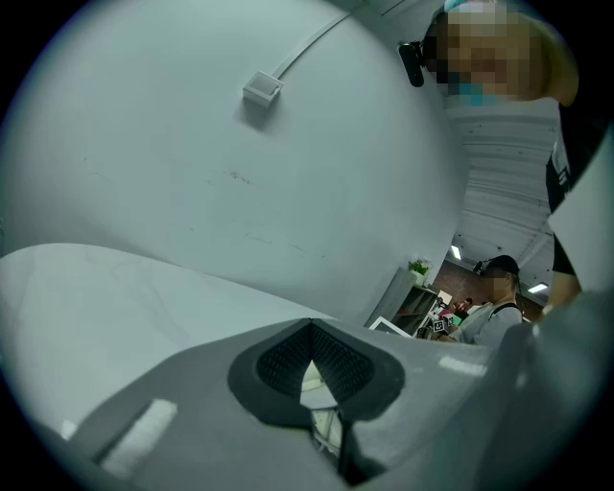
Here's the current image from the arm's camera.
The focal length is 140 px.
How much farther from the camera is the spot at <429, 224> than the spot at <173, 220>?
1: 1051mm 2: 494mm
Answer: 2
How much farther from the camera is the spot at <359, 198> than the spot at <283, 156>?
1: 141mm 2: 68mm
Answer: 1
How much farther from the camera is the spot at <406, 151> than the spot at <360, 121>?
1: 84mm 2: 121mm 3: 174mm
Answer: 2
